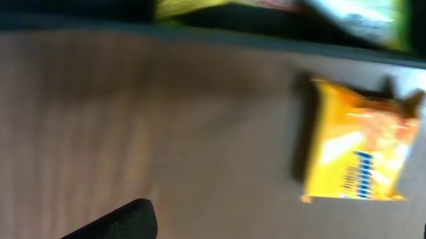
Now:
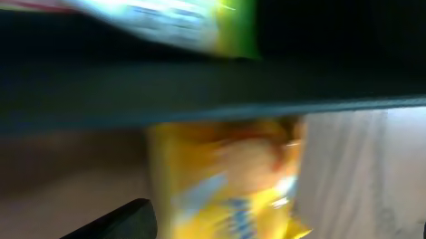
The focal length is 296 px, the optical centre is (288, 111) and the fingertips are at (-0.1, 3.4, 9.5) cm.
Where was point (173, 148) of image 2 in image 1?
[333, 106]
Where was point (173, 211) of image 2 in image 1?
[321, 152]
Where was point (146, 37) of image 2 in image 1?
[351, 32]
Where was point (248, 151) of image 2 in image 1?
[381, 119]
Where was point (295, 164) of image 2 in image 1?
[412, 137]
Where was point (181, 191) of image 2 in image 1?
[331, 138]
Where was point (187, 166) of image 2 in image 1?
[339, 120]
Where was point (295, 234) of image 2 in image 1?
[395, 194]
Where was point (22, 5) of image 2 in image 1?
[270, 6]
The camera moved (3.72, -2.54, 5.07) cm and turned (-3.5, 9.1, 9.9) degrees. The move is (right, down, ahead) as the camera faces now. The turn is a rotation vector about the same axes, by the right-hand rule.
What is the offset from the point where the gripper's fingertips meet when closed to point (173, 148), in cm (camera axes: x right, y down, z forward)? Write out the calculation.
Match in image 1: (333, 106)
Lens distortion: small
With the camera's turn undone = (333, 106) rotated by (3.5, -9.1, -9.9) degrees = (283, 85)
Disparity in x = 283 − 173 = 110 px
Pixels from centre = 283 − 288 = -5 px
Depth = (focal length × move right − pixels from centre × move ahead) / disparity = (296 × 3.72 − (-5) × 5.07) / 110 = (1101.12 − (-25.35)) / 110 = 1126.47 / 110 = 10.2 cm
Right of the camera = (x − centre x) × depth / focal length = (173 − 288) × 10.2 / 296 = -4.0 cm
Down from the camera = (y − centre y) × depth / focal length = (148 − 111) × 10.2 / 296 = 1.3 cm
Offset = (right, down, depth) − fingertips = (-4.0, 1.3, 10.2) − (-0.1, 3.4, 9.5) = (-3.9, -2.1, 0.7) cm
Is that point where the fingertips would close? no
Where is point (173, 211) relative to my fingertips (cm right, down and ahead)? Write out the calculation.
Match in image 1: (321, 152)
Lens distortion: small
With the camera's turn undone = (321, 152) rotated by (3.5, -9.1, -9.9) degrees = (279, 131)
Disparity in x = 279 − 173 = 106 px
Pixels from centre = 279 − 288 = -9 px
Depth = (focal length × move right − pixels from centre × move ahead) / disparity = (296 × 3.72 − (-9) × 5.07) / 106 = (1101.12 − (-45.63)) / 106 = 1146.75 / 106 = 10.8 cm
Right of the camera = (x − centre x) × depth / focal length = (173 − 288) × 10.8 / 296 = -4.2 cm
Down from the camera = (y − centre y) × depth / focal length = (211 − 111) × 10.8 / 296 = 3.6 cm
Offset = (right, down, depth) − fingertips = (-4.2, 3.6, 10.8) − (-0.1, 3.4, 9.5) = (-4.1, 0.2, 1.3) cm
Is that point where the fingertips would close? maybe
